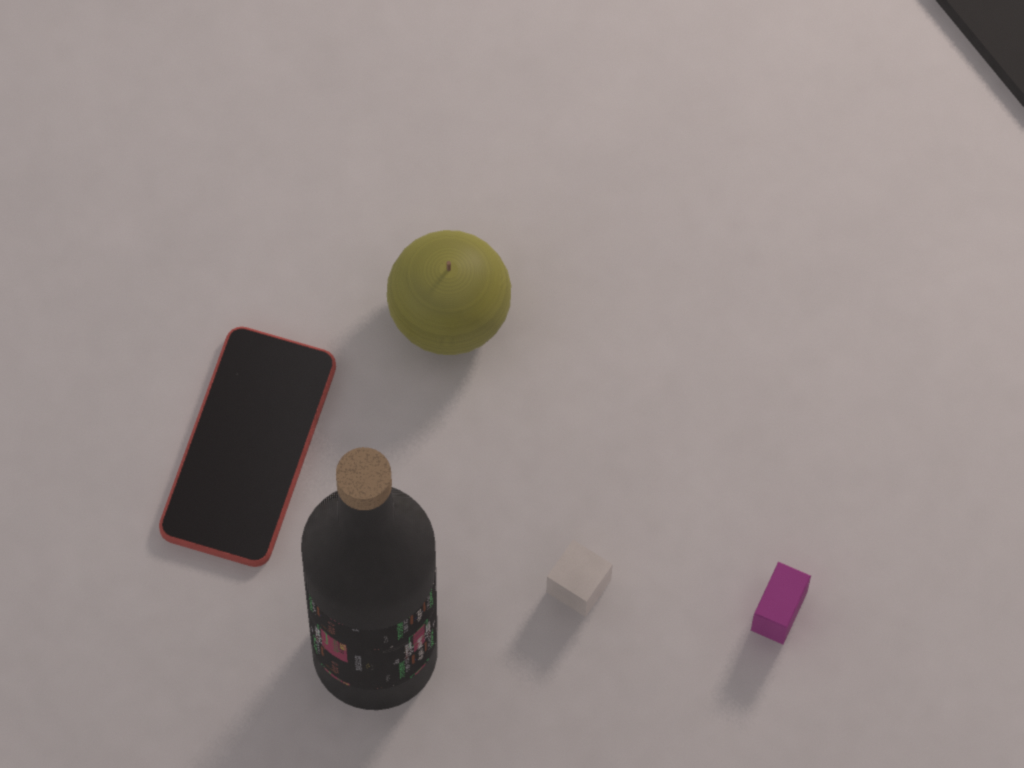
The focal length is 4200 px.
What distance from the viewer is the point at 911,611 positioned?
100.46 inches

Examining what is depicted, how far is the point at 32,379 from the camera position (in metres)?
2.603

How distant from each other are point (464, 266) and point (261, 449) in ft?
0.554

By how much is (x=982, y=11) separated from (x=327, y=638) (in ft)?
2.039

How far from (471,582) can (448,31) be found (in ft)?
1.231

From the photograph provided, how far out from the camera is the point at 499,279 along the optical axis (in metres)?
2.569

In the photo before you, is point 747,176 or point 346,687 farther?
point 747,176

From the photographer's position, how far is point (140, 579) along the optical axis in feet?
8.381

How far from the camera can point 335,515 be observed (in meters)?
2.322

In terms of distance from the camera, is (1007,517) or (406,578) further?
(1007,517)

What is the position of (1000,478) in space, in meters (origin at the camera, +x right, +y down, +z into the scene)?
(0.301, 0.058, 2.585)

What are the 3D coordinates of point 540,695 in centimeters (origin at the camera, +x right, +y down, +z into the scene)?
(1.7, 18.8, 252.9)

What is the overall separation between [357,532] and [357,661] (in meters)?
0.159

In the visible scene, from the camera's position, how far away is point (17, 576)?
2.555 meters

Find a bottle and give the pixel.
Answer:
(370,587)

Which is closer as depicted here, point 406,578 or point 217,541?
point 406,578

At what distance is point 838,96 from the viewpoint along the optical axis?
268.2 cm

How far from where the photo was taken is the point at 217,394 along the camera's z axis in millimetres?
2592
